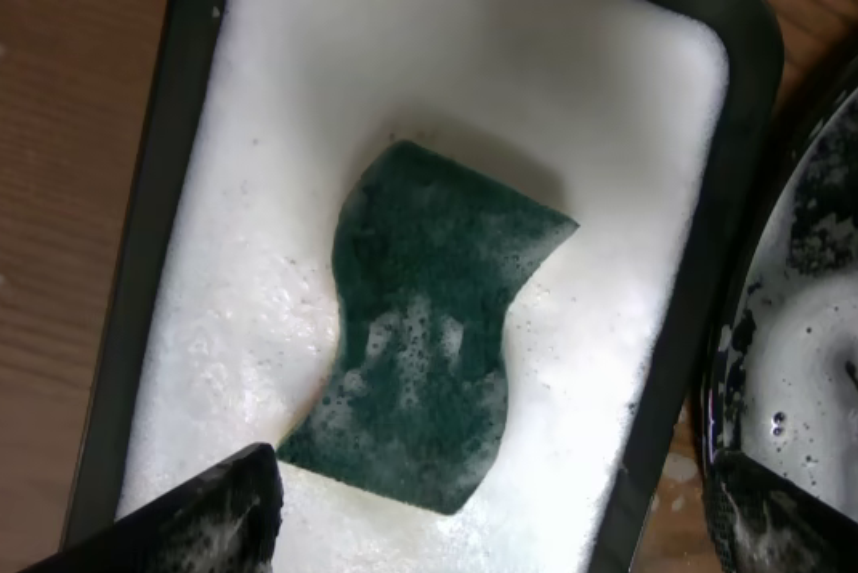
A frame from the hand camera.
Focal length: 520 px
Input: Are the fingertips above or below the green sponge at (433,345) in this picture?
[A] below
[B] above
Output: [A]
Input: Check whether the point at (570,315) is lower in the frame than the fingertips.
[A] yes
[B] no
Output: [B]
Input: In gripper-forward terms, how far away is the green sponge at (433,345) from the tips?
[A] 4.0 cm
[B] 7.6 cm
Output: [B]
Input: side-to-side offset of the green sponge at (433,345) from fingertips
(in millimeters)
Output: Left: 19 mm.
